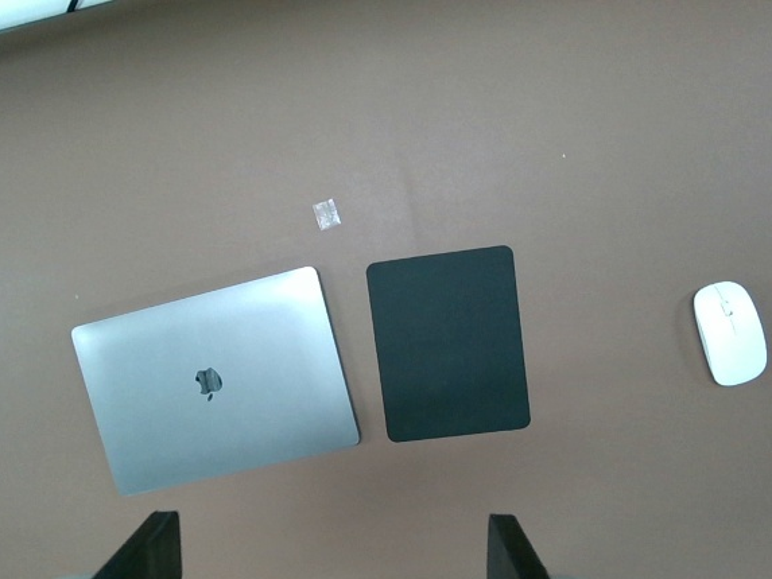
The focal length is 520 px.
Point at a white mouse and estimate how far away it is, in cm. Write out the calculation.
Position in the image: (728, 317)
Endpoints: (715, 283), (746, 381)
Apparent size = √((746 − 715)² + (381 − 283)²) = 103 px
True size ≈ 10.9 cm
Distance = focal length × true size ÷ apparent size = 520 × 10.9 ÷ 103 = 55.0 cm
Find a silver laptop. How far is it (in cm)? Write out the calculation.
Position in the image: (218, 383)
Endpoints: (95, 416), (337, 354)
Apparent size = √((337 − 95)² + (416 − 354)²) = 250 px
True size ≈ 30.0 cm
Distance = focal length × true size ÷ apparent size = 520 × 30.0 ÷ 250 = 62.4 cm
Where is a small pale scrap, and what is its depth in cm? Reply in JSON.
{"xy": [326, 209], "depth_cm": 58.5}
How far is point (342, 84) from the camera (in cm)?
57.0
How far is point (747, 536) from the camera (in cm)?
58.5
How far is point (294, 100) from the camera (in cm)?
57.6
